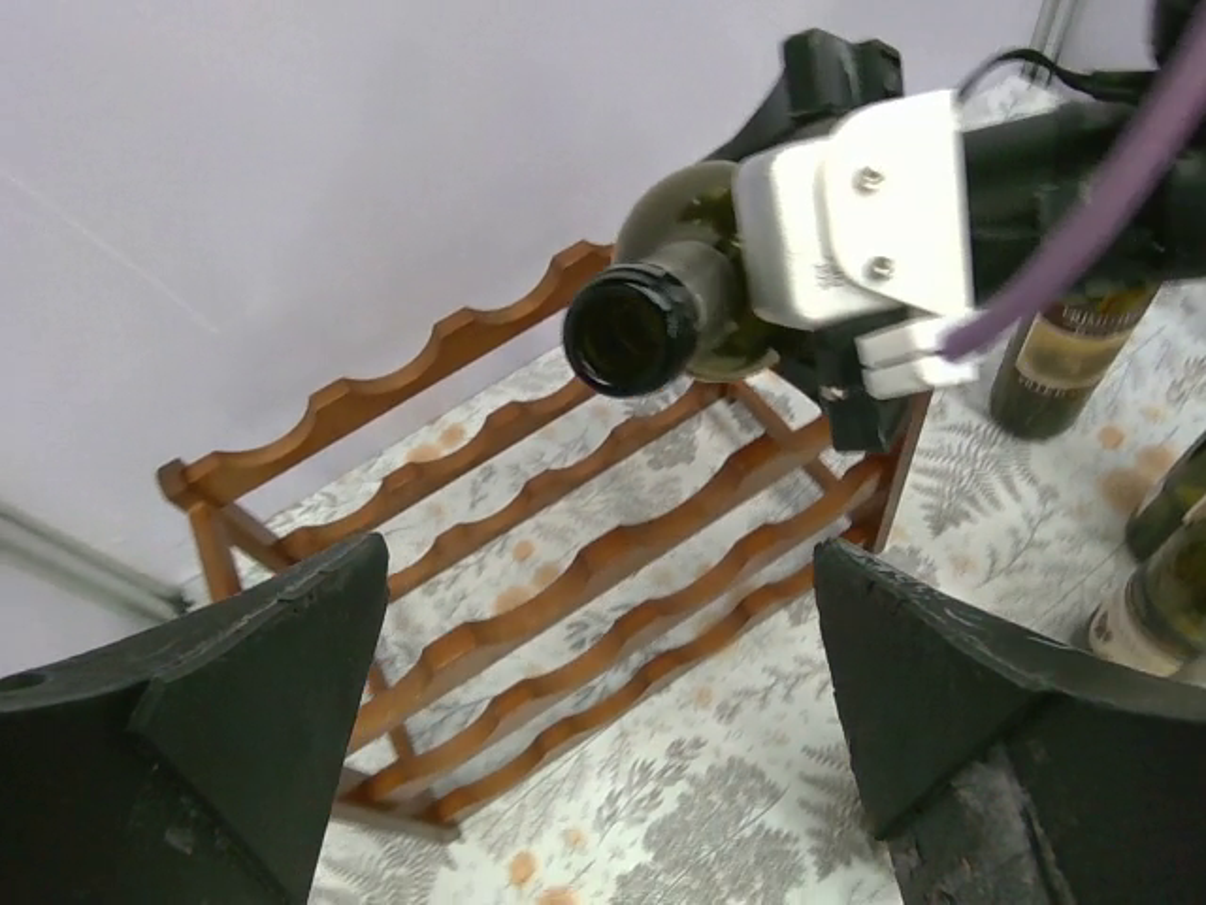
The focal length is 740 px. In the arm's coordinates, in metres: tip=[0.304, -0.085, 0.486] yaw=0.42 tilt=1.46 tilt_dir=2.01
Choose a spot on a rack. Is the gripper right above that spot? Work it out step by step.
Rack: pixel (391, 800)
Spot straight below the gripper: (724, 838)
Error right in the image ≈ -0.203 m
Error up in the image ≈ 0.009 m
Image right, in the arm's axes = (cos(yaw), sin(yaw)) = (cos(0.42), sin(0.42)) = (0.913, 0.408)
Image up, in the arm's axes = (-sin(yaw), cos(yaw)) = (-0.408, 0.913)
Move = error right × image right + error up × image up = -0.203 × (0.913, 0.408) + 0.009 × (-0.408, 0.913) = (-0.189, -0.075) m
Goal = tip + move = (0.304, -0.085) + (-0.189, -0.075) = (0.115, -0.160) m
Distance to move = √((-0.189)² + (-0.075)²) = 0.203 m
Lined up (within 0.02 m)? 0.203 ≥ 0.02, so no
